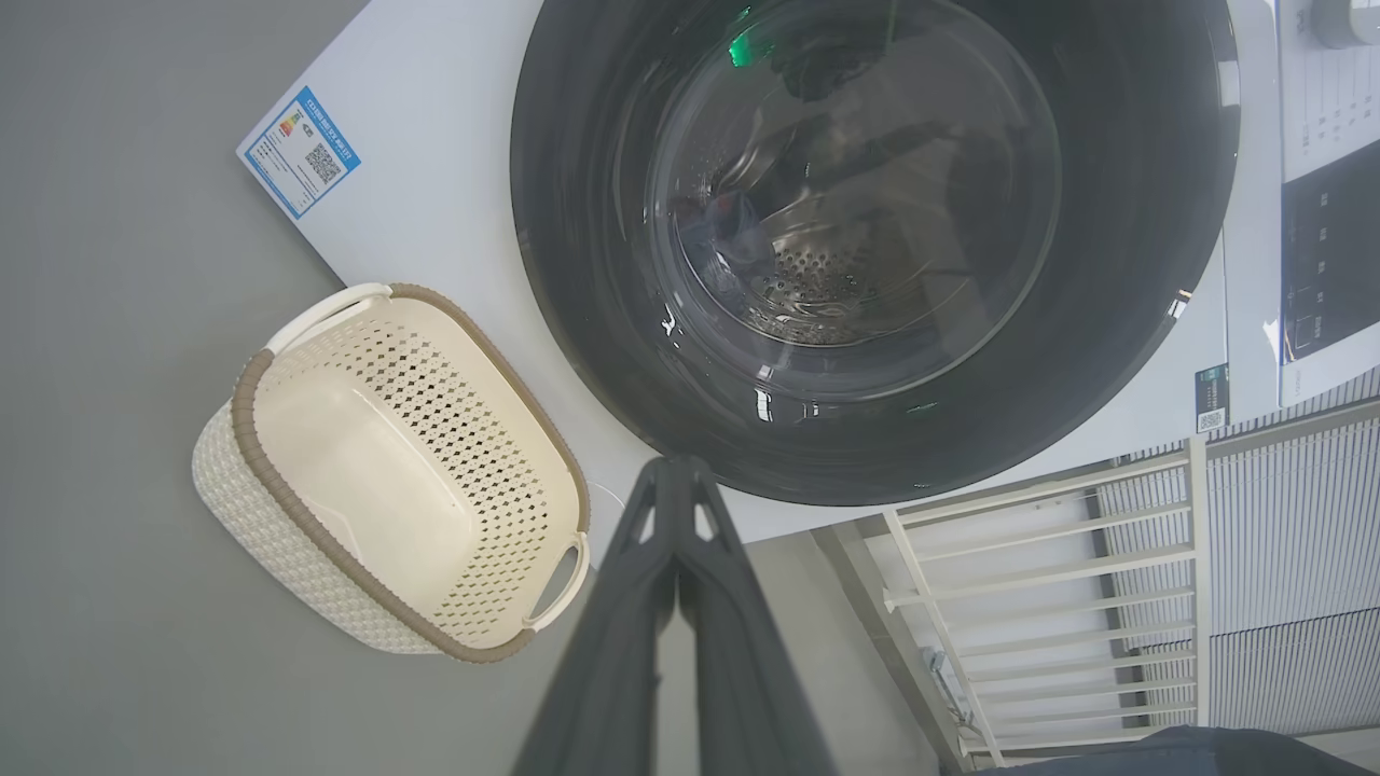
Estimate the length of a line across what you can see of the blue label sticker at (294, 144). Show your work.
Physical span ≈ 7.0 cm
Endpoints: (275, 121), (331, 188)
Apparent span = √((331 − 275)² + (188 − 121)²) = 87 px
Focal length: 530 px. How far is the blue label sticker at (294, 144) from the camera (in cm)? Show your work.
Distance = focal length × physical span / apparent span = 530 × 7.0 / 87 = 42.6 cm
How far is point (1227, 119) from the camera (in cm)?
27.7
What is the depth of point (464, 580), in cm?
49.7
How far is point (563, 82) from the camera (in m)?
0.352
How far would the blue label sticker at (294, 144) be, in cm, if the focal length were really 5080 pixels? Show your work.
Distance = focal length × physical span / apparent span = 5080 × 7.0 / 87 = 408.7 cm
